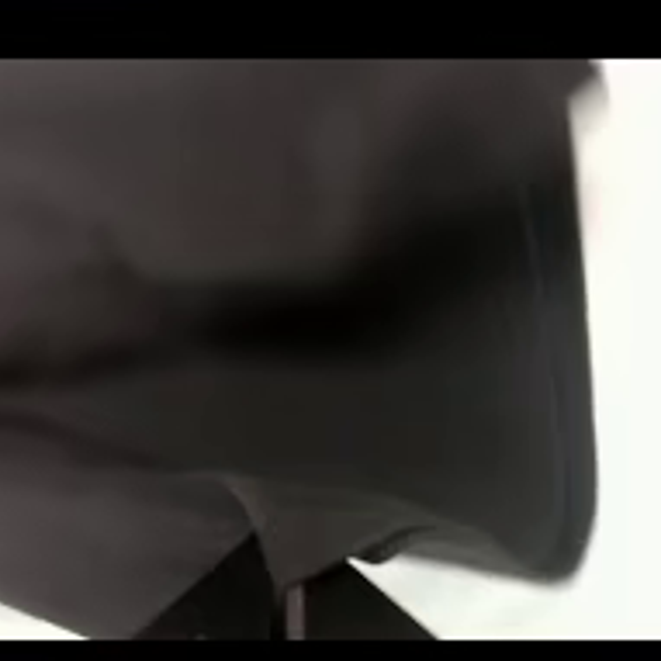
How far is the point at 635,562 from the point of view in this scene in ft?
0.703

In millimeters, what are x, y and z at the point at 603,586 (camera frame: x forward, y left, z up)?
(221, -75, -71)

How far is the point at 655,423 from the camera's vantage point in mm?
205

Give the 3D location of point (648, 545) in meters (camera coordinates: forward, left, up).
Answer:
(0.211, -0.083, -0.056)

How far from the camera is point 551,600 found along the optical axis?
9.11 inches

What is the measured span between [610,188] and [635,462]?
70 mm

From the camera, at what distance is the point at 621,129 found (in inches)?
7.84

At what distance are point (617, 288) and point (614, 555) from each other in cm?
7.2

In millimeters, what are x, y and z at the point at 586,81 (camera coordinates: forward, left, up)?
(201, -61, 59)

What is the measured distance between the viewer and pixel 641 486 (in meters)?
0.210

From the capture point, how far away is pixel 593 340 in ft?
0.696

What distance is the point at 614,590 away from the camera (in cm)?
21.9

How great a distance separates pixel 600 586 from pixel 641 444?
44 millimetres

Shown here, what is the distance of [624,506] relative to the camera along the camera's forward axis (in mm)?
214

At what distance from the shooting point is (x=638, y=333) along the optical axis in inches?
8.06
